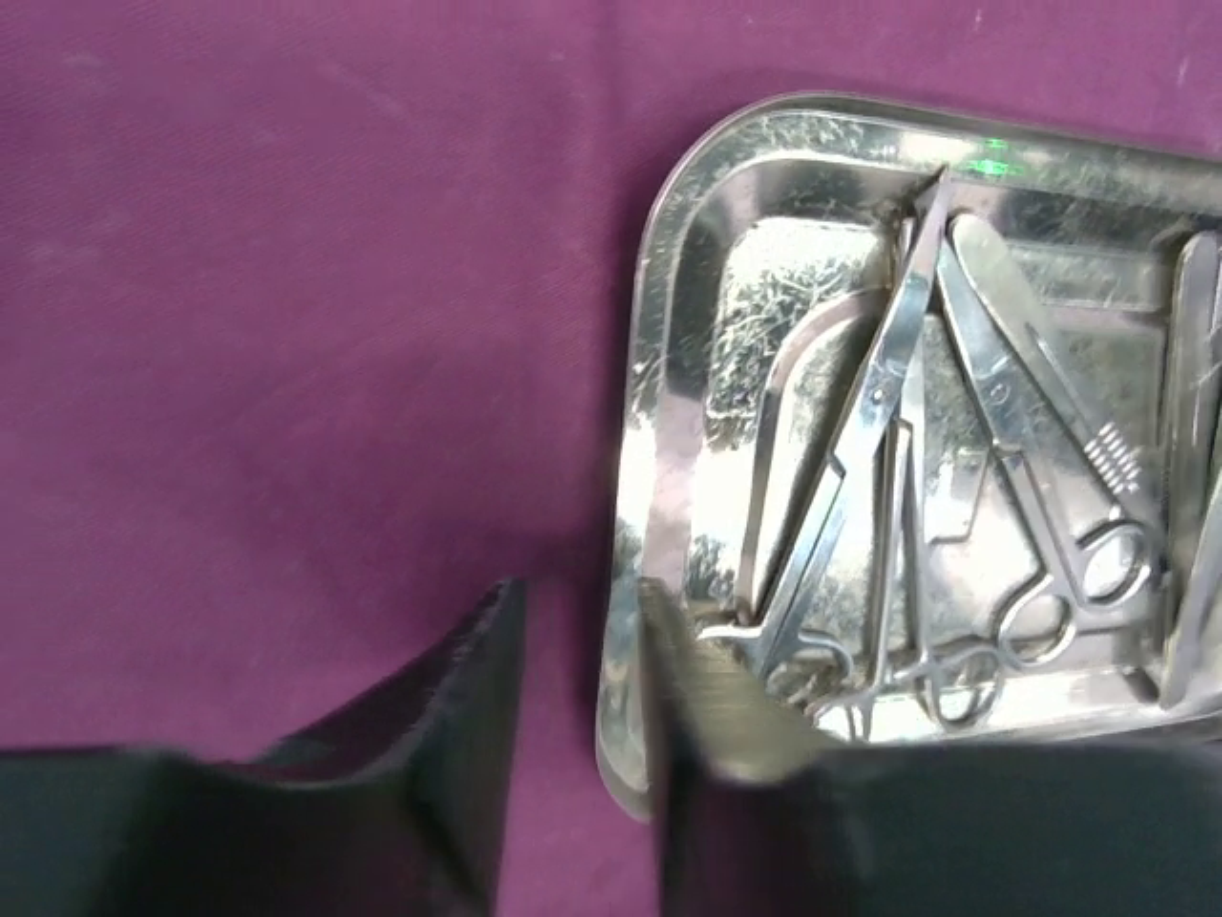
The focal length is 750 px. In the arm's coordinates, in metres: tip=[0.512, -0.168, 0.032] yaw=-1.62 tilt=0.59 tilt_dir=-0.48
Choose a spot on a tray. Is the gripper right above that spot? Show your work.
Tray: pixel (766, 249)
Spot straight below the gripper: (569, 563)
Offset right in the picture ~ 0.040 m
Offset up in the picture ~ 0.064 m
Picture right, in the arm's axes = (cos(yaw), sin(yaw)) = (cos(-1.62), sin(-1.62)) = (-0.049, -0.999)
Picture up, in the arm's axes = (-sin(yaw), cos(yaw)) = (0.999, -0.049)
Move = offset right * picture right + offset up * picture up = 0.040 * (-0.049, -0.999) + 0.064 * (0.999, -0.049) = (0.062, -0.043) m
Target = tip + move = (0.512, -0.168) + (0.062, -0.043) = (0.574, -0.211) m
Distance to move = sqrt(0.062**2 + (-0.043)**2) = 0.075 m
Lined up (within 0.02 m)? 0.075 >= 0.02, so no
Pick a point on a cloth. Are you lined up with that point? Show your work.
Cloth: pixel (319, 237)
Spot straight below the gripper: (569, 563)
Offset right in the picture ~ -0.042 m
Offset up in the picture ~ 0.066 m
Picture right, in the arm's axes = (cos(yaw), sin(yaw)) = (cos(-1.62), sin(-1.62)) = (-0.049, -0.999)
Picture up, in the arm's axes = (-sin(yaw), cos(yaw)) = (0.999, -0.049)
Move = offset right * picture right + offset up * picture up = -0.042 * (-0.049, -0.999) + 0.066 * (0.999, -0.049) = (0.068, 0.039) m
Target = tip + move = (0.512, -0.168) + (0.068, 0.039) = (0.580, -0.129) m
Distance to move = sqrt(0.068**2 + 0.039**2) = 0.078 m
Lined up (within 0.02 m)? 0.078 >= 0.02, so no
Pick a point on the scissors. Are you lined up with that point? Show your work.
Scissors: pixel (995, 371)
Spot straight below the gripper: (569, 563)
Offset right in the picture ~ 0.101 m
Offset up in the picture ~ 0.037 m
Picture right, in the arm's axes = (cos(yaw), sin(yaw)) = (cos(-1.62), sin(-1.62)) = (-0.049, -0.999)
Picture up, in the arm's axes = (-sin(yaw), cos(yaw)) = (0.999, -0.049)
Move = offset right * picture right + offset up * picture up = 0.101 * (-0.049, -0.999) + 0.037 * (0.999, -0.049) = (0.032, -0.103) m
Target = tip + move = (0.512, -0.168) + (0.032, -0.103) = (0.544, -0.271) m
Distance to move = sqrt(0.032**2 + (-0.103)**2) = 0.108 m
Lined up (within 0.02 m)? 0.108 >= 0.02, so no
